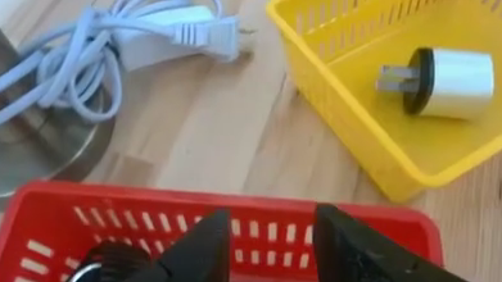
depth reading for the red slotted plastic basket at (x=44, y=253) (centimeters) ... 16
estimated width of the white cylindrical plug adapter at (x=450, y=82) (centimeters) ... 3
the red slotted plastic basket at (x=44, y=253) to the white cylindrical plug adapter at (x=450, y=82) dist (centimeters) ... 20
